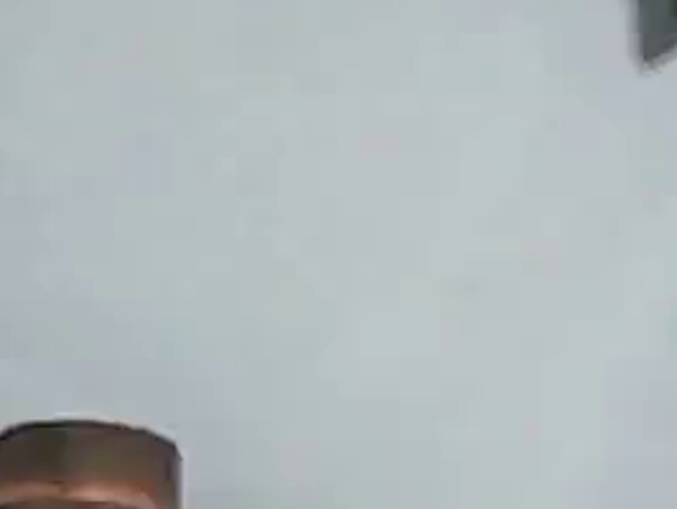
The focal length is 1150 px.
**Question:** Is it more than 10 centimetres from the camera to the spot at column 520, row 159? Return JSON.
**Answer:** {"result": true}

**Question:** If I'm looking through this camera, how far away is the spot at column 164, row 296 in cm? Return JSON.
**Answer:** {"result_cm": 20.2}

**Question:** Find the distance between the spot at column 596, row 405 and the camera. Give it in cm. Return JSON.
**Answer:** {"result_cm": 21.7}

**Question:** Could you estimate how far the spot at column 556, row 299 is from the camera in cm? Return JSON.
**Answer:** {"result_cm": 20.8}

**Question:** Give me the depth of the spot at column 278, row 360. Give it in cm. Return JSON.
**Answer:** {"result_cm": 20.9}

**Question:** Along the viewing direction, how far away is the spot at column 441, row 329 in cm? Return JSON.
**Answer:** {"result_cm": 20.9}

